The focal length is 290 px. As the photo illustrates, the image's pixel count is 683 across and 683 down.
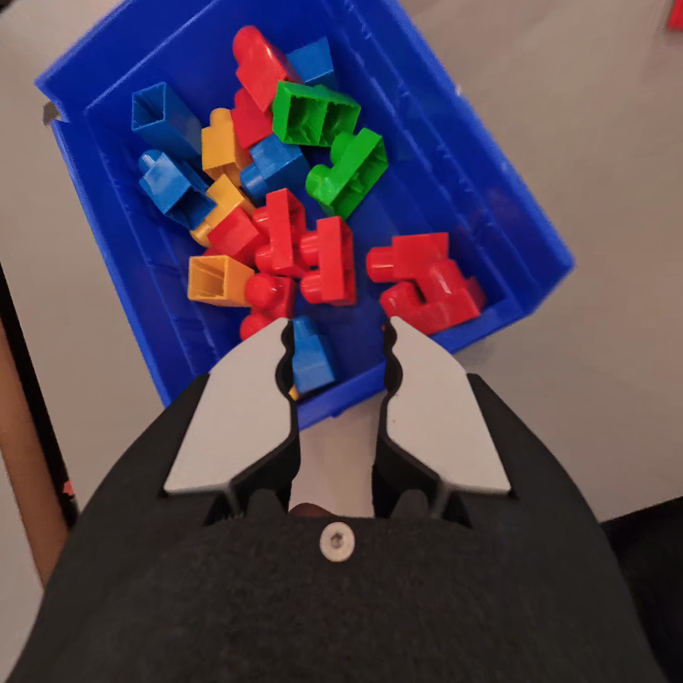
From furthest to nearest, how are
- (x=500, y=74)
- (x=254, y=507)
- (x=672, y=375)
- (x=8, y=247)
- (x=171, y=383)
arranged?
(x=8, y=247)
(x=500, y=74)
(x=672, y=375)
(x=171, y=383)
(x=254, y=507)

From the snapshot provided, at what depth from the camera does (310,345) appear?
0.218m

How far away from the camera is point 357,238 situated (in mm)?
247

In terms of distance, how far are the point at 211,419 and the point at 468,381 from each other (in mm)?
75

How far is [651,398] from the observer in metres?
0.199

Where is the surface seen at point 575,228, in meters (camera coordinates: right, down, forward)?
(0.174, -0.084, 0.214)

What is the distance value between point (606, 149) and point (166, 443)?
12.74 inches

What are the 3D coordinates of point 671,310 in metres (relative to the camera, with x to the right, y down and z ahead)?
(0.228, -0.022, 0.199)

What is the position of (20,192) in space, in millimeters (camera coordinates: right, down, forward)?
(-376, -174, 337)

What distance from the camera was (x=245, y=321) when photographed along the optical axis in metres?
0.225

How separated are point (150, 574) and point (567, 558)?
70 millimetres

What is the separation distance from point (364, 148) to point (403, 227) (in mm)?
65

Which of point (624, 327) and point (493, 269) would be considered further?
point (624, 327)

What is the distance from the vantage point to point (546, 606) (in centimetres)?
4.2

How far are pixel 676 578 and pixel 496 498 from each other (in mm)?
369

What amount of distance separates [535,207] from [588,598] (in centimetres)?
13.8

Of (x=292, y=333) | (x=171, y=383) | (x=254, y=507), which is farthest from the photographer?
(x=171, y=383)

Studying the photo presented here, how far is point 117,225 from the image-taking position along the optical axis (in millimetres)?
195

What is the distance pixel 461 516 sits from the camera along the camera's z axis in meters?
0.058

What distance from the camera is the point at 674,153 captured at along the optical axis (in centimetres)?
20.3

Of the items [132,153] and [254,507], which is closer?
[254,507]

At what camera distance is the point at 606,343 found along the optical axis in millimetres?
206

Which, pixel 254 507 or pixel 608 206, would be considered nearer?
pixel 254 507
